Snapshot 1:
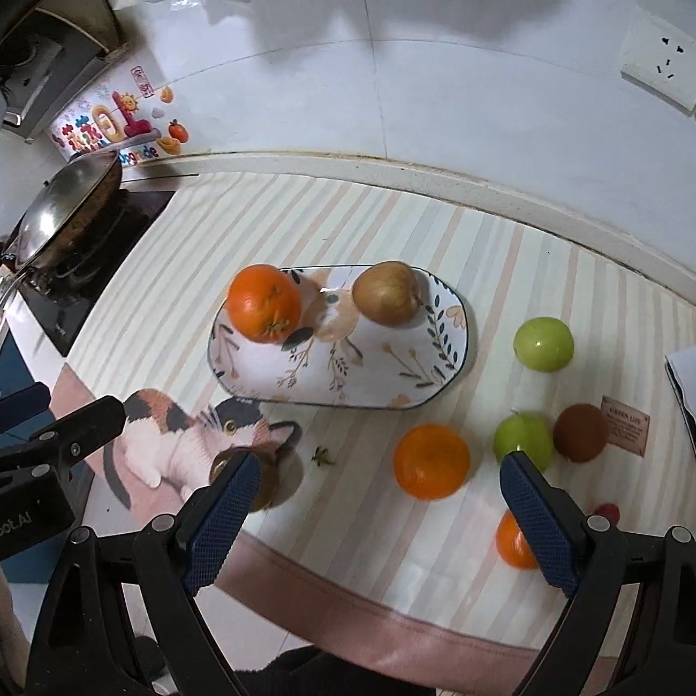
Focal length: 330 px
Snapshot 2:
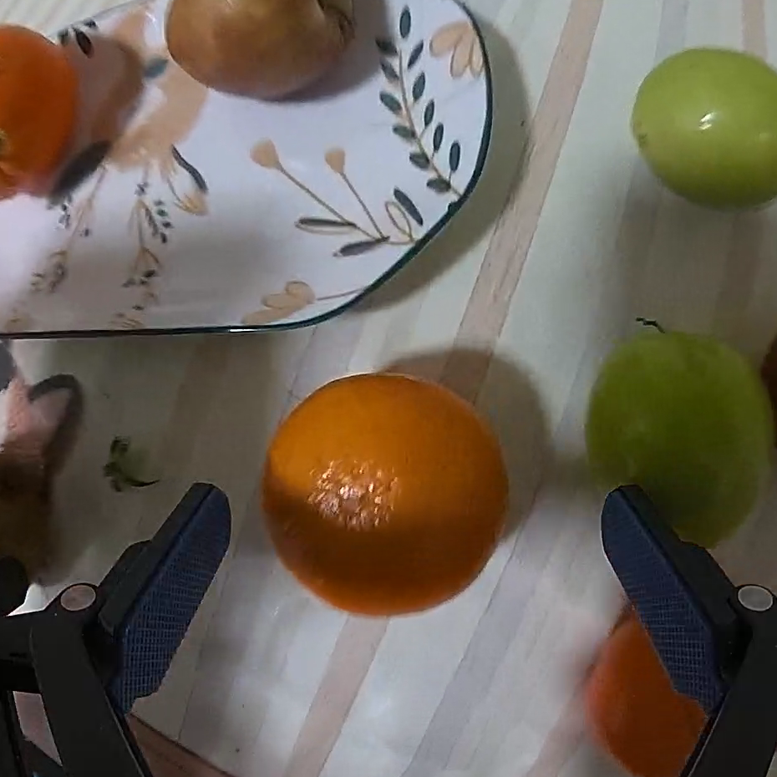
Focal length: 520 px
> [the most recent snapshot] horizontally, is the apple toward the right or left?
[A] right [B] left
B
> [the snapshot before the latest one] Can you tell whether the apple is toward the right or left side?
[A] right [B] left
A
